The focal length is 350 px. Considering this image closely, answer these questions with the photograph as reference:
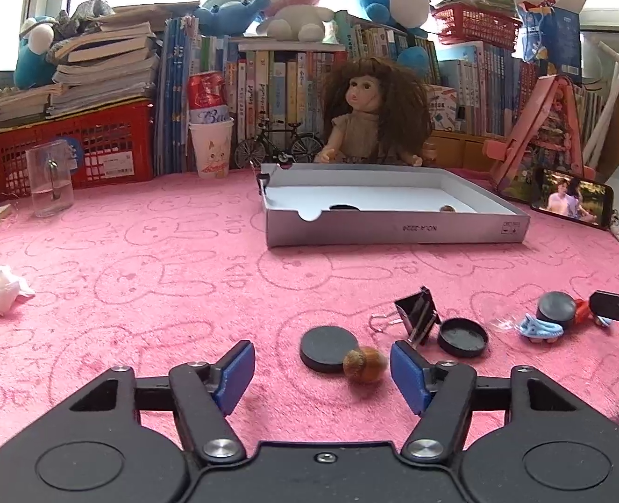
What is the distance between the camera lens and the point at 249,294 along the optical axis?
0.247 meters

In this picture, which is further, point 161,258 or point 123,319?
point 161,258

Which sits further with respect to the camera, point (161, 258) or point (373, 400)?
point (161, 258)

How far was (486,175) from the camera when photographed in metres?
0.661

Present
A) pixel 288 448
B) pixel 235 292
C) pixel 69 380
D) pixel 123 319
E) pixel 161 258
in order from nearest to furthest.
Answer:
pixel 288 448
pixel 69 380
pixel 123 319
pixel 235 292
pixel 161 258

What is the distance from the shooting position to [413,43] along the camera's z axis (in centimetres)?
63.2

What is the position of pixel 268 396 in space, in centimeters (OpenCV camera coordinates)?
(-2.1, 7.2, 16.3)

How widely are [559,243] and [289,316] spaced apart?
0.373 meters

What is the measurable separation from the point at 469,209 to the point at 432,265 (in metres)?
0.214

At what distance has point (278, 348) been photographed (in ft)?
0.645

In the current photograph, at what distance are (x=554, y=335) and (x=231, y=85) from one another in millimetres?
630

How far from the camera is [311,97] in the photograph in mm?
638

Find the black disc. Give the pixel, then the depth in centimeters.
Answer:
[329, 347], 18.9 centimeters

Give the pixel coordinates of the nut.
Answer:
[365,364]

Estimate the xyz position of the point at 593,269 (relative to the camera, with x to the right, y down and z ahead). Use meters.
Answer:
(0.326, 0.018, 0.303)

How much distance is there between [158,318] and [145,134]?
0.457m

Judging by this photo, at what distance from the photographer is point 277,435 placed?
0.141m

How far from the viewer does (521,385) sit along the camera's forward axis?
3.02 inches

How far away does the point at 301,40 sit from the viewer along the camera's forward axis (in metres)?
0.599
